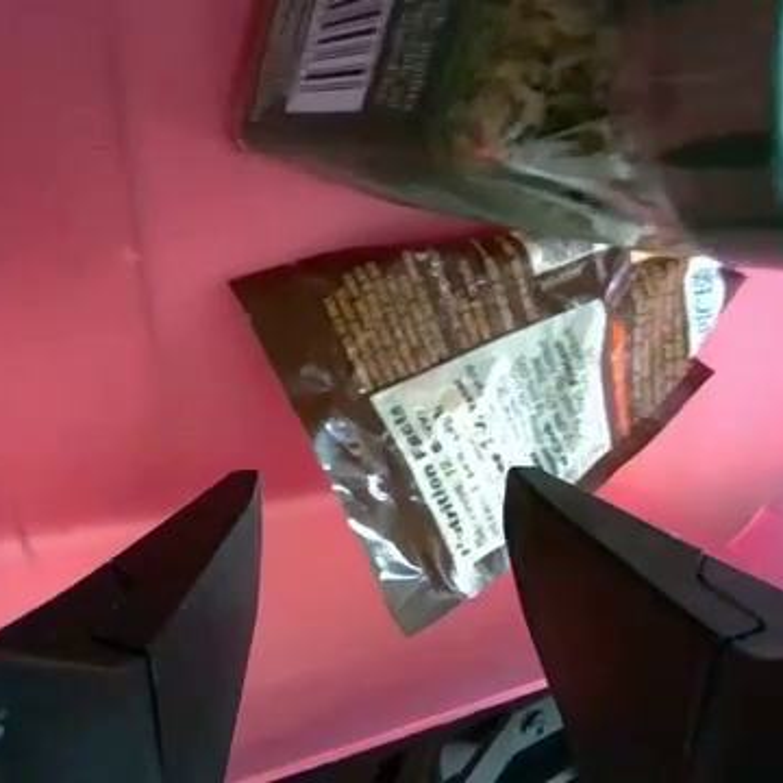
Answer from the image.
Q1. If the image centre were the origin and the x-axis pointed right, would the jar at (594,109)'s x value be positive or negative?
A1. Positive.

Q2. If the jar at (594,109) and the brown food packet at (512,436) were towed in a line straight toward the camera, would the jar at (594,109) be in front?
A2. Yes.

